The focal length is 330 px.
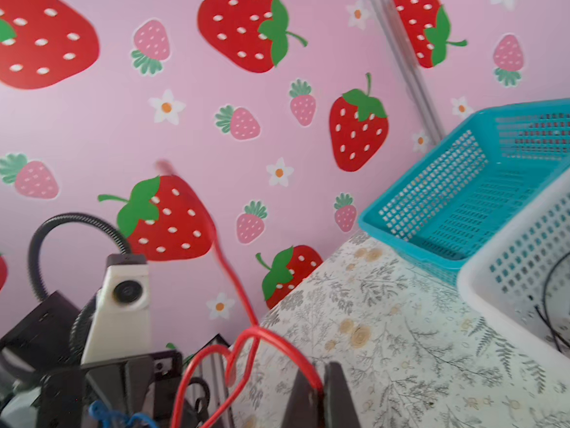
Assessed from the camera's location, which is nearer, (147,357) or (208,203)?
(147,357)

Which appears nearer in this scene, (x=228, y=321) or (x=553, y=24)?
(x=553, y=24)

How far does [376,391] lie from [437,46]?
653 millimetres

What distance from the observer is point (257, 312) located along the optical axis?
0.805 metres

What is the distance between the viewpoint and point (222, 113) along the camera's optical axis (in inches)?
27.39

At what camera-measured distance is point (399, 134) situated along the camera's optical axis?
816mm

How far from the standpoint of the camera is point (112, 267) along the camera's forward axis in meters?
0.287

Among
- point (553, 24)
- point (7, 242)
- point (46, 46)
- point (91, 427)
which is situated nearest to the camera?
point (91, 427)

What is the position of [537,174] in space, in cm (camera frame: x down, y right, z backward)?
(-6.5, 44.4, -52.7)

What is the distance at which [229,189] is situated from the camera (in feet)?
2.395

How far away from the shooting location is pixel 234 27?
66.9 cm

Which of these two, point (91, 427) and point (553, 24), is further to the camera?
point (553, 24)

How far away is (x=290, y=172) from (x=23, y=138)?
488 millimetres

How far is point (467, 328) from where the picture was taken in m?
0.411

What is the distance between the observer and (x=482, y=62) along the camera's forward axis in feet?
1.981

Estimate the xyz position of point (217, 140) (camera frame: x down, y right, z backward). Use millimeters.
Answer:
(-147, -137, -704)

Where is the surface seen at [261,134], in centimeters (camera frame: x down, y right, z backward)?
(-16.5, -4.8, -72.5)

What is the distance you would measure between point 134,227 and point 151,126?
7.55 inches

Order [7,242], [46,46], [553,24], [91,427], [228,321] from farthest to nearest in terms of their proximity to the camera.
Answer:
1. [228,321]
2. [7,242]
3. [46,46]
4. [553,24]
5. [91,427]

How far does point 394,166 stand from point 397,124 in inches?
3.95

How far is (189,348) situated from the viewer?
776 mm

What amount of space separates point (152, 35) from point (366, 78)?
462mm

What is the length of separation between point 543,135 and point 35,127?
887mm
